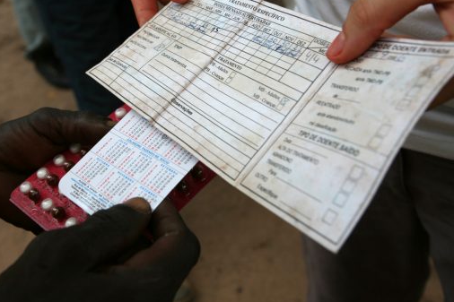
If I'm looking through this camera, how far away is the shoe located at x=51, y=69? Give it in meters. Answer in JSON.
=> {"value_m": 1.52}
